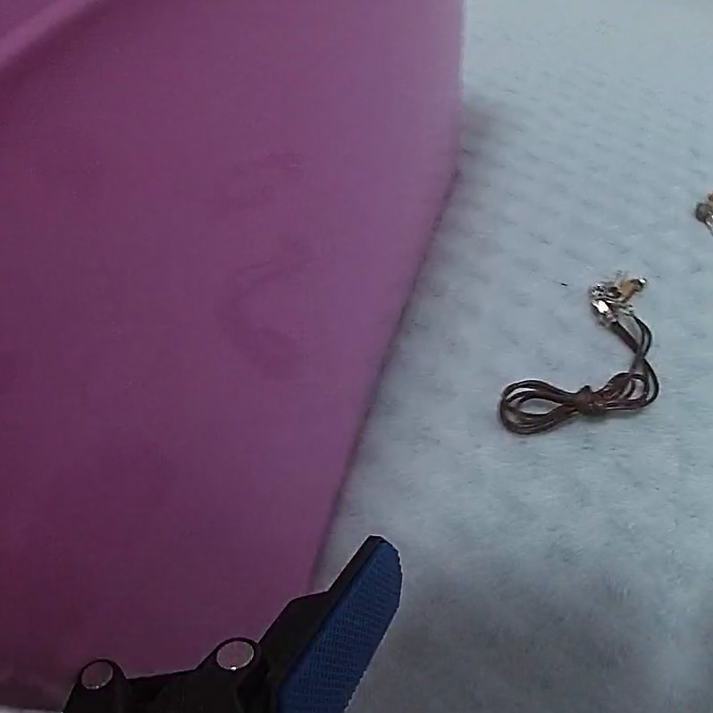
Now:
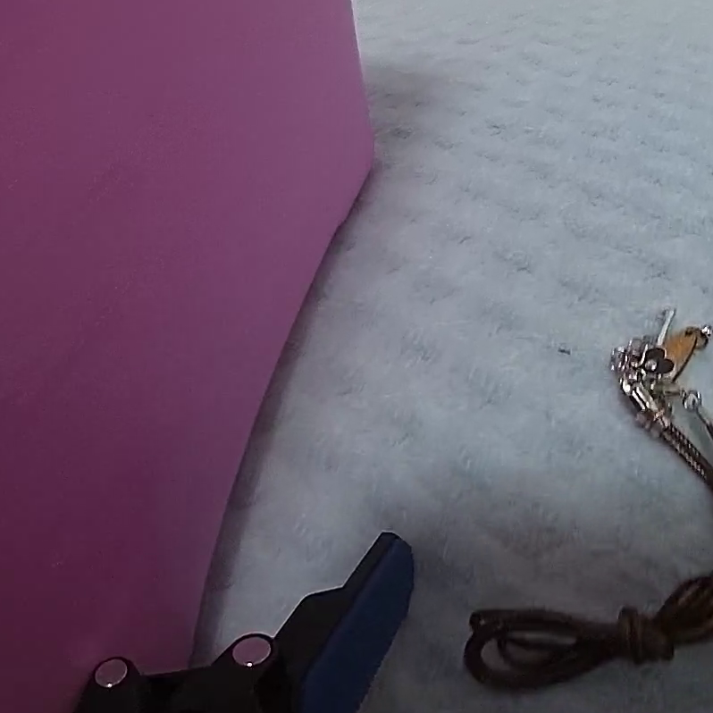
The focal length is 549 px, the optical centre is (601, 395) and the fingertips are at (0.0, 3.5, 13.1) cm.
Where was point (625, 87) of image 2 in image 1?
[618, 138]
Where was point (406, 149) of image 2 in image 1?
[470, 164]
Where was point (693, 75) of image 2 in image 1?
[665, 133]
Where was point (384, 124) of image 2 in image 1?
[458, 143]
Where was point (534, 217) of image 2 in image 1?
[553, 214]
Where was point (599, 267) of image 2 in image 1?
[587, 245]
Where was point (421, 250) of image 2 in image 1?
[482, 226]
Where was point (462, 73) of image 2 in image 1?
[507, 115]
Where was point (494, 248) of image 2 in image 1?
[528, 229]
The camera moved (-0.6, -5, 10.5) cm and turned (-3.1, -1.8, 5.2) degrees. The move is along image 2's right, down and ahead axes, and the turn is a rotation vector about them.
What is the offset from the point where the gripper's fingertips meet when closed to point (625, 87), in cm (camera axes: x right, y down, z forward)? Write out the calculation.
Same point in image 1: (618, 138)
Lens distortion: too large to triangulate
Depth by eye: about 20.3 cm
Right of the camera: about 1.0 cm
Down from the camera: about -12.8 cm
From the fingertips = (right, down, depth) - fingertips = (1.0, -12.8, 20.3) - (0.0, 3.5, 13.1) = (1.0, -16.3, 7.2) cm
Between the fingers? no
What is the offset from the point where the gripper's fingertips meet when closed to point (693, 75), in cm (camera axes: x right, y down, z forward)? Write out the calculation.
Same point in image 1: (665, 133)
Lens distortion: too large to triangulate
Depth by eye: about 21.2 cm
Right of the camera: about 4.1 cm
Down from the camera: about -14.2 cm
From the fingertips = (right, down, depth) - fingertips = (4.1, -14.2, 21.2) - (0.0, 3.5, 13.1) = (4.1, -17.7, 8.1) cm
Between the fingers? no
